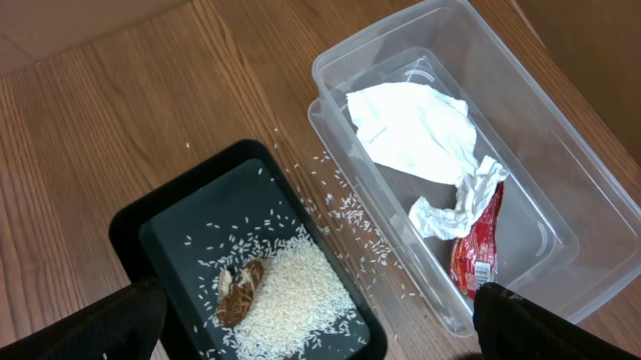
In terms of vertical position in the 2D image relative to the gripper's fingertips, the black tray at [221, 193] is further up.
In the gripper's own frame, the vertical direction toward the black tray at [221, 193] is down.
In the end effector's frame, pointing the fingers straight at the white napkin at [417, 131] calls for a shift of 0.114 m right and 0.046 m down.
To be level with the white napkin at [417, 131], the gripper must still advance 0.307 m.
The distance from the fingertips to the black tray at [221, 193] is 0.313 m.
